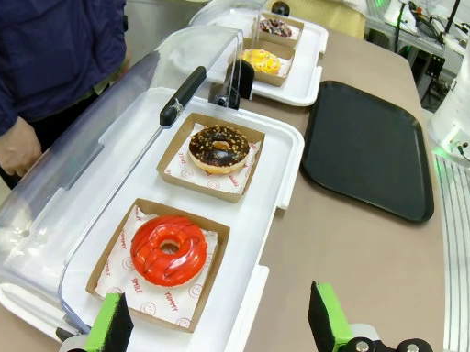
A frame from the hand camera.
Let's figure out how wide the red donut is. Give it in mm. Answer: Approximately 90 millimetres
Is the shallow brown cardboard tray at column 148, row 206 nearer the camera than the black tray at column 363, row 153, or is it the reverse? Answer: The shallow brown cardboard tray
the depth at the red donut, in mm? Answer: Approximately 367 millimetres
